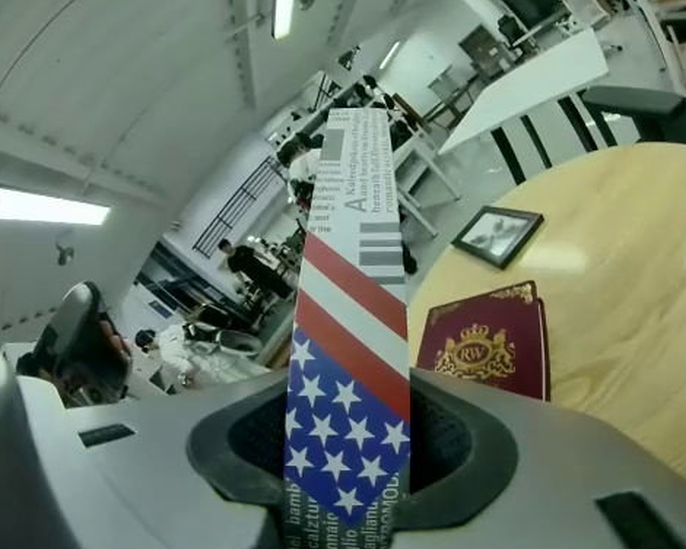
- What's the range from the camera to pixel (203, 149)? Roughly is fine. Tell me briefly.
- The z-distance from the camera to pixel (203, 149) is 247 centimetres.
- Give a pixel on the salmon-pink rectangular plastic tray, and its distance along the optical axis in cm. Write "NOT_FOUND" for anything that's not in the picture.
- NOT_FOUND
- Please report the distance between the lens and pixel (314, 60). Roughly is fine. Tell me briefly.
- The distance from the camera to pixel (314, 60) is 243 centimetres.
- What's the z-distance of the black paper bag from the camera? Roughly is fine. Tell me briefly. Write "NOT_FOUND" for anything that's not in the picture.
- NOT_FOUND
- From where the camera sits, does pixel (514, 237) lie nearer than the gold crest? True or false? Write "NOT_FOUND" for anything that's not in the picture.
- False
